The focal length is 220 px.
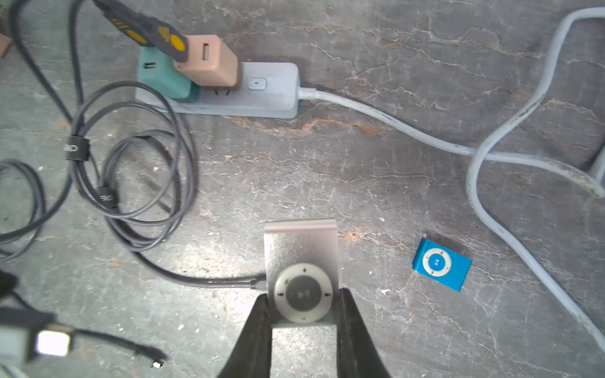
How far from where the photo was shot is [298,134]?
23.4 cm

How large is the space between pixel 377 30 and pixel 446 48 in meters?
0.07

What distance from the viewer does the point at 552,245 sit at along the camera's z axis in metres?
0.20

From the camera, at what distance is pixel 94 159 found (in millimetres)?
269

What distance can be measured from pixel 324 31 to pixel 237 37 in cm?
9.9

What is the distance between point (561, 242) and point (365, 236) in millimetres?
162

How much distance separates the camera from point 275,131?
0.779ft

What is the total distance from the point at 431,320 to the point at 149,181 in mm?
320

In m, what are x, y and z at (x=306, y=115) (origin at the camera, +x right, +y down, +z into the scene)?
(0.004, -0.073, 0.233)

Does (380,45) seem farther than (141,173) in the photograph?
No

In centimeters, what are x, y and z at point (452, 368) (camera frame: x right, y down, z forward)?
(13.1, 14.6, 20.0)

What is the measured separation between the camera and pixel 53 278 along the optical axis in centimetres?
26.5

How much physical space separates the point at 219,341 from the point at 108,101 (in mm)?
296

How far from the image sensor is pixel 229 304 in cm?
23.2

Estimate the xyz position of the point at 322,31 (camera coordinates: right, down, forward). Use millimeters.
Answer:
(21, -157, 236)

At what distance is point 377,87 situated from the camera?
0.737ft

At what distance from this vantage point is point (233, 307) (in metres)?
0.23

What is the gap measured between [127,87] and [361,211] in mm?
309

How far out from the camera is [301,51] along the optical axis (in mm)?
239

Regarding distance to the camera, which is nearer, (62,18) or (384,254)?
(384,254)

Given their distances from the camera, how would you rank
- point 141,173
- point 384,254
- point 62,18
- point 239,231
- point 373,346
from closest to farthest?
point 373,346 → point 384,254 → point 239,231 → point 141,173 → point 62,18

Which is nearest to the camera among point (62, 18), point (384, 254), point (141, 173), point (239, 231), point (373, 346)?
point (373, 346)

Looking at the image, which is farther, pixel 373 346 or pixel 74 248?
pixel 74 248
